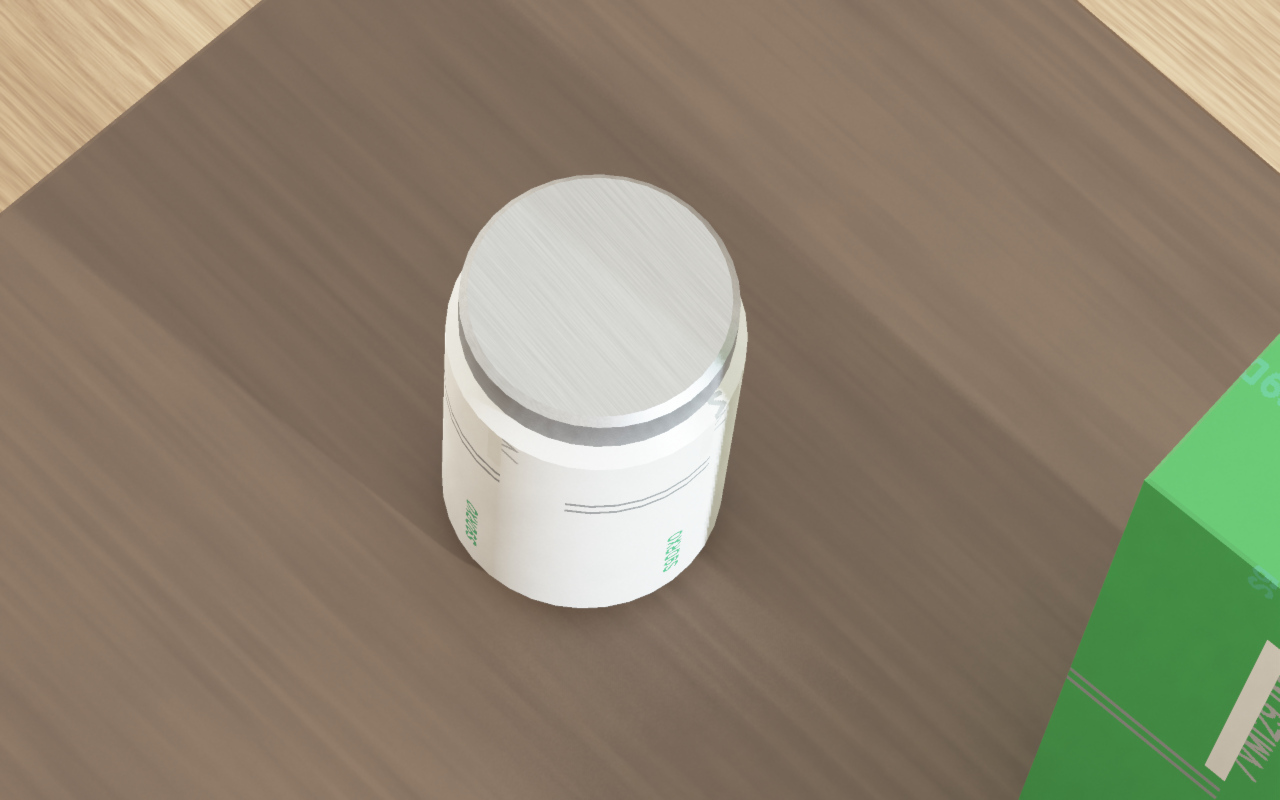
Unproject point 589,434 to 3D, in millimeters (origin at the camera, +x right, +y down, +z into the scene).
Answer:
(-12, 8, 1006)

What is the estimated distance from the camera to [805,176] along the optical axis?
3.806 feet

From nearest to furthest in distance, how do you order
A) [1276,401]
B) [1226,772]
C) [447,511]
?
[1276,401] → [1226,772] → [447,511]

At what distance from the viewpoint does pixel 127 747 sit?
1080 millimetres

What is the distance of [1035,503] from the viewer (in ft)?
3.681

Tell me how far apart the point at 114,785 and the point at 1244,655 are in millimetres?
308

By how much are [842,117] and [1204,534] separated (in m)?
0.298

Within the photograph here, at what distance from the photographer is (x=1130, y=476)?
1127 mm

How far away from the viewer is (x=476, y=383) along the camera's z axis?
3.350 feet

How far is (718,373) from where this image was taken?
3.317 ft

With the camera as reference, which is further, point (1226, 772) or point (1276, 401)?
point (1226, 772)

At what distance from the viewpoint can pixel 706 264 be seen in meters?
1.019

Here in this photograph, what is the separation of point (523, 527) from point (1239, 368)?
0.212m

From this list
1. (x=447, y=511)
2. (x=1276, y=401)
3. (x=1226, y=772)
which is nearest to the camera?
(x=1276, y=401)

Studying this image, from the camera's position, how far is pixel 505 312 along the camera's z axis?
101.1 cm

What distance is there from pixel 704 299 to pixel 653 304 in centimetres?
1.2

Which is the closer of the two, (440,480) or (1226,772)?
(1226,772)

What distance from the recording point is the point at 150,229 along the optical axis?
1.143 m

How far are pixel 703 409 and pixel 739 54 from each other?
7.19 inches

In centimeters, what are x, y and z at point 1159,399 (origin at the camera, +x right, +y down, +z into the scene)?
(13.9, 0.0, 113.7)

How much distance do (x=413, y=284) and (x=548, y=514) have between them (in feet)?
0.388

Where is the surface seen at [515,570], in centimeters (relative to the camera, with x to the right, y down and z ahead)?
(-3.2, 4.4, 108.5)

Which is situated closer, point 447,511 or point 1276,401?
point 1276,401
